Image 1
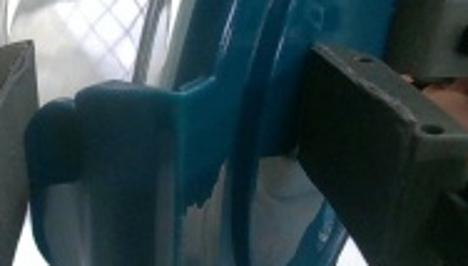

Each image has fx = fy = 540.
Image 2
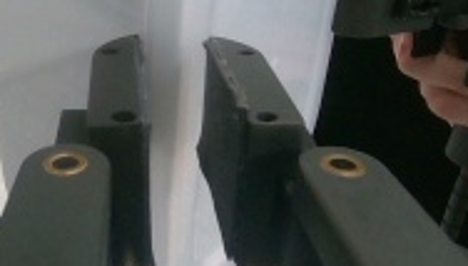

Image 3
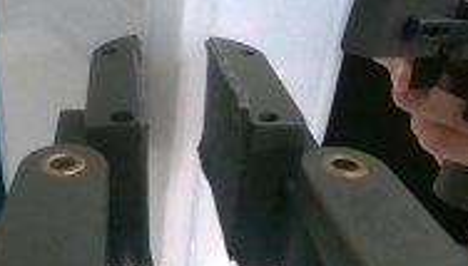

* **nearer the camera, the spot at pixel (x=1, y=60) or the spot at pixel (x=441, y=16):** the spot at pixel (x=1, y=60)
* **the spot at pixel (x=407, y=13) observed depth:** 0.20 m
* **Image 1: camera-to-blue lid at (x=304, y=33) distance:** 0.11 m
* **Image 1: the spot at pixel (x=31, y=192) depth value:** 0.10 m
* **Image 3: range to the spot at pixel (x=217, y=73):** 0.10 m
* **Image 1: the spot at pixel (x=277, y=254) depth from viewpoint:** 0.14 m
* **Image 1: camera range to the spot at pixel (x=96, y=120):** 0.09 m
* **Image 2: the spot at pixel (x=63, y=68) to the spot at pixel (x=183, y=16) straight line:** 0.05 m
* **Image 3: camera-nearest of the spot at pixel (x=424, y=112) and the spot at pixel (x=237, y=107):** the spot at pixel (x=237, y=107)
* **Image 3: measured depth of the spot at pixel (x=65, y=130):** 0.09 m
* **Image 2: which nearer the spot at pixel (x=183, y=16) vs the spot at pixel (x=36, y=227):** the spot at pixel (x=36, y=227)
